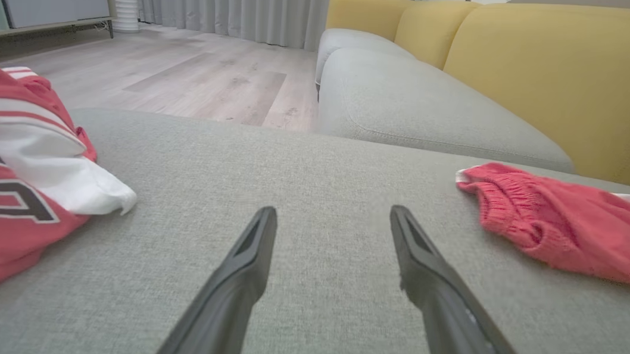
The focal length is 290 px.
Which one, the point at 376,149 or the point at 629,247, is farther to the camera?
the point at 376,149

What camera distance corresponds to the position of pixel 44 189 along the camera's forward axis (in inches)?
7.30

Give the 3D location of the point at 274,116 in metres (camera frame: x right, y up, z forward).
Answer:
(-0.197, 0.298, 1.482)

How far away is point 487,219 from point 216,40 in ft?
11.109

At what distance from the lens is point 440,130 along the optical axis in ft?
1.978

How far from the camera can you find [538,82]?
32.77 inches

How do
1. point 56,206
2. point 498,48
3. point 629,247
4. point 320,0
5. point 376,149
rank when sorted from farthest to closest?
point 320,0
point 498,48
point 376,149
point 629,247
point 56,206

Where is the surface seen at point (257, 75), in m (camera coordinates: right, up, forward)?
(-0.400, 0.711, 2.107)

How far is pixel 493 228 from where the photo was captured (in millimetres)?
227

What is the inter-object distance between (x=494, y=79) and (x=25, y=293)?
1292 mm

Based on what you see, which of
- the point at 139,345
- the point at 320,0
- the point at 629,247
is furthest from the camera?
the point at 320,0

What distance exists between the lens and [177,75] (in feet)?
6.019

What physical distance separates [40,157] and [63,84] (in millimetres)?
1707

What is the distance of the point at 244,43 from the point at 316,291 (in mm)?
3405

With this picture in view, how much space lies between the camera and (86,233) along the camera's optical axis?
19.5 centimetres

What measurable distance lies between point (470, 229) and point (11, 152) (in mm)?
329

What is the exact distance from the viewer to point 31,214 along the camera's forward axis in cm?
16.5

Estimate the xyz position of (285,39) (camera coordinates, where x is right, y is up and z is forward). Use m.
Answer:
(-0.335, 1.593, 3.464)

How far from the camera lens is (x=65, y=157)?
0.707 ft

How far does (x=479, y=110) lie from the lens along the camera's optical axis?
0.727 m

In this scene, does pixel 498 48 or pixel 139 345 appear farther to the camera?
pixel 498 48

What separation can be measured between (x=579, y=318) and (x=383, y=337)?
14.3cm

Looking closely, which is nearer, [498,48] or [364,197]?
[364,197]
